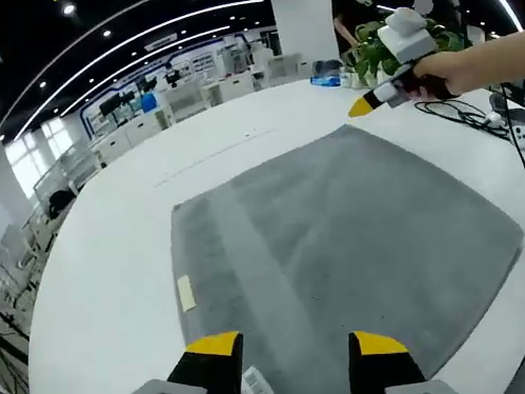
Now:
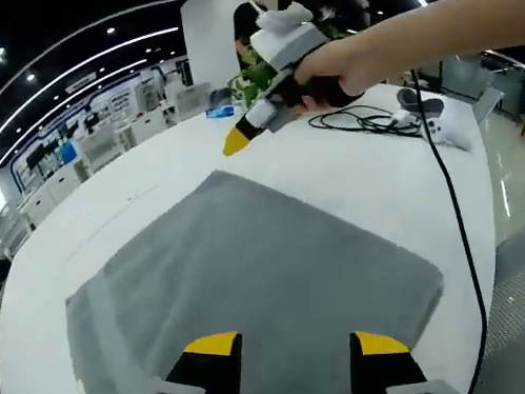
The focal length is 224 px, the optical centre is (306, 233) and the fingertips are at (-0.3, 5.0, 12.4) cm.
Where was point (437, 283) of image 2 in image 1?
[518, 242]
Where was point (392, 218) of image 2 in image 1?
[489, 191]
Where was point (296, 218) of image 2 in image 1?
[417, 171]
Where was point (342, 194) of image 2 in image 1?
[450, 164]
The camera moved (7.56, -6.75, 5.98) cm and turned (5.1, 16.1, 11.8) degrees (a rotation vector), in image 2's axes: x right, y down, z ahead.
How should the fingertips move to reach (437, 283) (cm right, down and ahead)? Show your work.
Same point in image 1: (518, 242)
Lens distortion: too large to triangulate
Depth by eye ≈ 18.4 cm
Right of the camera ≈ 12.6 cm
Down from the camera ≈ 4.8 cm
From the fingertips = (right, down, depth) - fingertips = (12.6, 4.8, 18.4) - (-0.3, 5.0, 12.4) = (12.9, -0.2, 6.0) cm
Would the fingertips close on that exact spot? no
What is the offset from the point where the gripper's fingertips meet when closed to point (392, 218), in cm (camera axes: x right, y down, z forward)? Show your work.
Same point in image 1: (489, 191)
Lens distortion: too large to triangulate
Depth by eye ≈ 26.0 cm
Right of the camera ≈ 10.7 cm
Down from the camera ≈ -1.8 cm
From the fingertips = (right, down, depth) - fingertips = (10.7, -1.8, 26.0) - (-0.3, 5.0, 12.4) = (11.0, -6.8, 13.6) cm
Would the fingertips close on that exact spot? no
